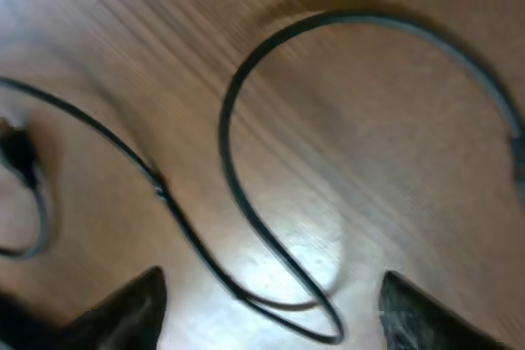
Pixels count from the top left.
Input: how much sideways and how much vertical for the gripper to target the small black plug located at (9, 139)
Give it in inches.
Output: 7.3 in to the left; 0.1 in up.
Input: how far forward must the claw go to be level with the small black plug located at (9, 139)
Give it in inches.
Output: ~5.3 in.
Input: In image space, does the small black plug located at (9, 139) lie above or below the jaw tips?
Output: Above.
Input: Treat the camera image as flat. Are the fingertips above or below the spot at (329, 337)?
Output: Above.
